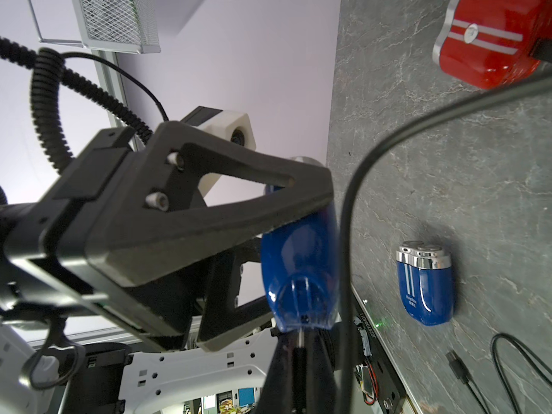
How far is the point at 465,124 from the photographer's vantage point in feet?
0.67

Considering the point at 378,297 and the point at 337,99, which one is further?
the point at 337,99

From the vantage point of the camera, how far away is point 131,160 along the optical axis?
0.11m

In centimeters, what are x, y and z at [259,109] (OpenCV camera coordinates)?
(-3.0, -18.5, 53.1)

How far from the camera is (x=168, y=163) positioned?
11.0 cm

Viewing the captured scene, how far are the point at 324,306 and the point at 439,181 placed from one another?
0.21 m

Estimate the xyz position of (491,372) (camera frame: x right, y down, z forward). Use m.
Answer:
(0.175, 0.125, 0.198)

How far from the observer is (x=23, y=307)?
0.13m

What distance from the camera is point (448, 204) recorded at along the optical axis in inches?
8.97

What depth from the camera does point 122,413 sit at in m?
0.31

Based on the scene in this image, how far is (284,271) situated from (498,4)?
0.635 feet

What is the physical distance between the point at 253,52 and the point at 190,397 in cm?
51.5

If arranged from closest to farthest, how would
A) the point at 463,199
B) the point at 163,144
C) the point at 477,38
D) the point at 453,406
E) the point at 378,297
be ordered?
the point at 163,144
the point at 477,38
the point at 463,199
the point at 453,406
the point at 378,297

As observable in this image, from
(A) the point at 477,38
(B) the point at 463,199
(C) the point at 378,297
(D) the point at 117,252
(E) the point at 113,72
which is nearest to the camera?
(D) the point at 117,252

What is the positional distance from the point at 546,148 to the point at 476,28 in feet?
0.27

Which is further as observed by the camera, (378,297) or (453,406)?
(378,297)

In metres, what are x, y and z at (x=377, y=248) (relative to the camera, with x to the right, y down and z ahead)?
(0.146, 0.055, 0.360)

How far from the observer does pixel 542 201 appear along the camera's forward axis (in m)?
0.15

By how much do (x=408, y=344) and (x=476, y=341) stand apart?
10.9 centimetres

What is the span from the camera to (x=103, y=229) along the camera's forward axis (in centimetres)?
8.7

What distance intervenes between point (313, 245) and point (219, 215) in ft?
0.11

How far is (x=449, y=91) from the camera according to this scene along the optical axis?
21.8 centimetres

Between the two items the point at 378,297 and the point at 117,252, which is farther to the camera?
the point at 378,297
